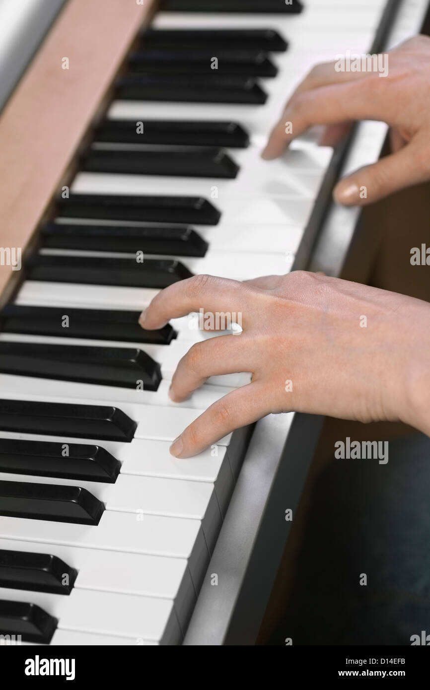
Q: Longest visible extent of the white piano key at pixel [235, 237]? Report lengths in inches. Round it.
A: 5 in
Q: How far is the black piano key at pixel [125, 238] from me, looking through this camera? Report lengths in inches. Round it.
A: 27 in
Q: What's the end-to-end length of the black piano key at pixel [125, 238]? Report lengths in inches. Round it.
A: 4 in
